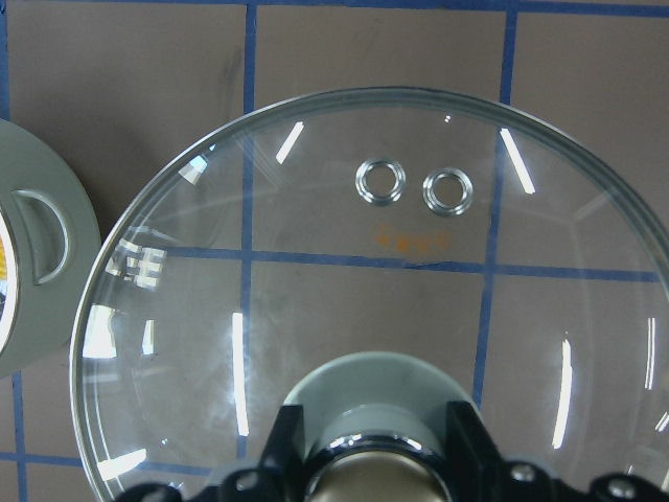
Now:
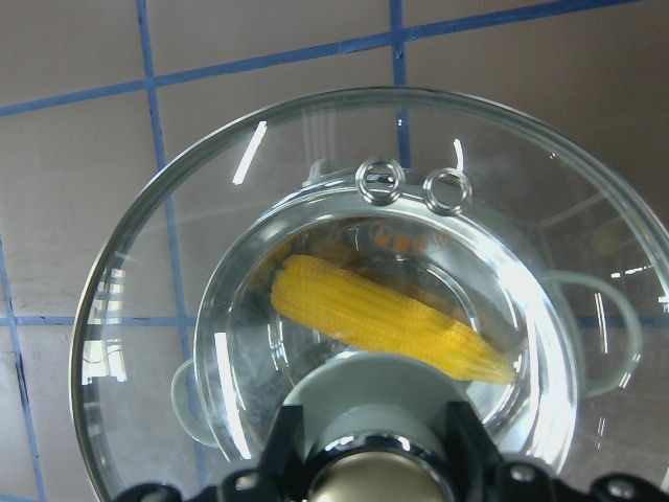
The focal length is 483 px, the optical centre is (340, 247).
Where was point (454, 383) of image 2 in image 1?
moved
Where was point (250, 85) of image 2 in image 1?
out of view
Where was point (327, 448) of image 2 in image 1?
moved
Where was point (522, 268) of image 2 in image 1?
out of view
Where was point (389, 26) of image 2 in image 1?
out of view
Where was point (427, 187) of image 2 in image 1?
moved
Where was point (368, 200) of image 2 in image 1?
moved
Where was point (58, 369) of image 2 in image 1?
out of view
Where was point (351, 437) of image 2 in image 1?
moved
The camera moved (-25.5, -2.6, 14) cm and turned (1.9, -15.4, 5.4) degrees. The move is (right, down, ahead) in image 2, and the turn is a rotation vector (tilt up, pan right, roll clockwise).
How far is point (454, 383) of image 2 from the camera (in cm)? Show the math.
In image 1: it moved, so can't triangulate
Estimated depth ≈ 15.4 cm
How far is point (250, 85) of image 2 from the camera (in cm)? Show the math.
In image 1: out of view, so can't triangulate
Estimated depth ≈ 43.9 cm
